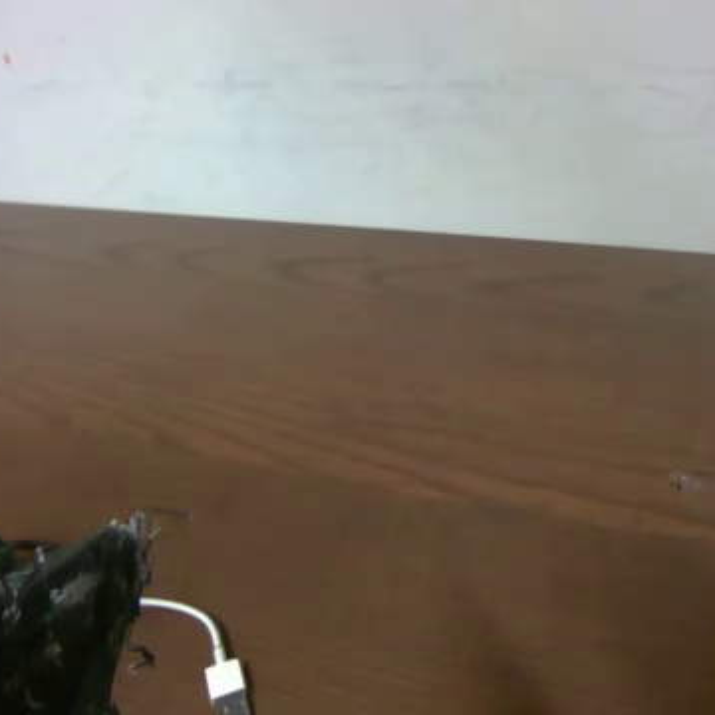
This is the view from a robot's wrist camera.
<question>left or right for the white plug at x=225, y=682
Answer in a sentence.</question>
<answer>Relative to the gripper, the white plug at x=225, y=682 is on the left.</answer>
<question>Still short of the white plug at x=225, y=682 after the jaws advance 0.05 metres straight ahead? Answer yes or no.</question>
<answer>Yes.</answer>
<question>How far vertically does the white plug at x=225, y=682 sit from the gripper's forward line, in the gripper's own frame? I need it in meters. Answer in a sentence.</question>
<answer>Relative to where the jaws point in the wrist view, the white plug at x=225, y=682 is 0.153 metres down.</answer>
